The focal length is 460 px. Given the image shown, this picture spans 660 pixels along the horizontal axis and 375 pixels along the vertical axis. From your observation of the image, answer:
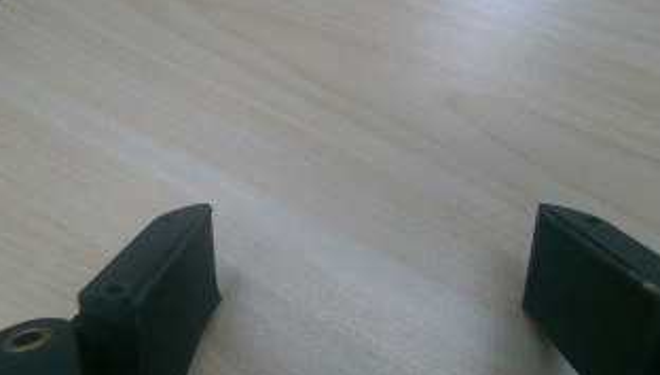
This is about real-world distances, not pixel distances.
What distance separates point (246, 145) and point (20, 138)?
2.54 inches

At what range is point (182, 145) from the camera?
12.9 cm

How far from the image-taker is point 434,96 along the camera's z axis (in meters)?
0.137

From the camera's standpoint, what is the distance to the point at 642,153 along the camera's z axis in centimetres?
12.8

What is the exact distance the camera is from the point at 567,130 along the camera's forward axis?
131mm

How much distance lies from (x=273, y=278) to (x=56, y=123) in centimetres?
8.0

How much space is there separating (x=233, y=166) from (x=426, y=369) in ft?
0.231

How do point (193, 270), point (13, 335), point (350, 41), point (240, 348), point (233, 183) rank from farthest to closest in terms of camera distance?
point (350, 41), point (233, 183), point (240, 348), point (193, 270), point (13, 335)

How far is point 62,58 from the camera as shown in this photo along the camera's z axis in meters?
0.145

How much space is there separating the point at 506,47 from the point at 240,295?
11.2 centimetres

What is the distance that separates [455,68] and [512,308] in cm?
7.4

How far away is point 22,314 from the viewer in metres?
0.105

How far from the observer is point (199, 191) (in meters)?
0.121

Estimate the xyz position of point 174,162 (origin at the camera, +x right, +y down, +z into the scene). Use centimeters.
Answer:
(-4.2, -0.7, 12.6)

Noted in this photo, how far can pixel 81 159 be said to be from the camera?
0.126 meters

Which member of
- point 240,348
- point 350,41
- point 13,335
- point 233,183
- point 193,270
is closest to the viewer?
point 13,335

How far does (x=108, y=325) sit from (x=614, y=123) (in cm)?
13.8

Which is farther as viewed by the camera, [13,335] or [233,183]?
[233,183]

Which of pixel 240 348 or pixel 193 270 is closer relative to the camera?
pixel 193 270

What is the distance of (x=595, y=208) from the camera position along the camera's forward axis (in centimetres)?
11.9

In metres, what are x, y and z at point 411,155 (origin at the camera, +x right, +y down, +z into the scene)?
(0.022, -0.009, 0.127)

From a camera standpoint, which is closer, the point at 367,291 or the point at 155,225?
the point at 155,225

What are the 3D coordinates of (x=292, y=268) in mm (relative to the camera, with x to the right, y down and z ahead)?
(-9, 20, 111)
